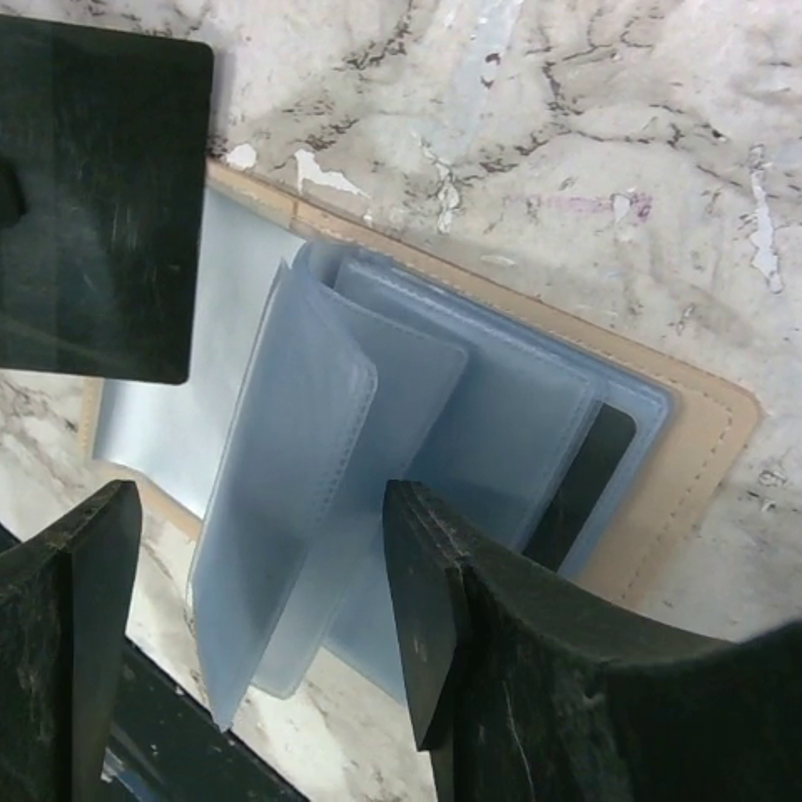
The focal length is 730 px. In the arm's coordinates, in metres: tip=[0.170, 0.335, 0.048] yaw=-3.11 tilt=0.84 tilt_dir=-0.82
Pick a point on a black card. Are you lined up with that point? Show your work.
Black card: pixel (86, 96)
Where the gripper would land, going straight down: (262, 495)
Offset right in the picture ≈ -0.054 m
Offset up in the picture ≈ 0.081 m
Picture right, in the arm's axes = (cos(yaw), sin(yaw)) = (cos(-3.11), sin(-3.11)) = (-1.000, -0.032)
Picture up, in the arm's axes = (-sin(yaw), cos(yaw)) = (0.032, -1.000)
Move = offset right × picture right + offset up × picture up = -0.054 × (-1.000, -0.032) + 0.081 × (0.032, -1.000) = (0.057, -0.079) m
Goal = tip + move = (0.170, 0.335) + (0.057, -0.079) = (0.227, 0.256) m
Length of the move = √(0.057² + (-0.079)²) = 0.097 m
Lined up (within 0.02 m)? 0.097 ≥ 0.02, so no
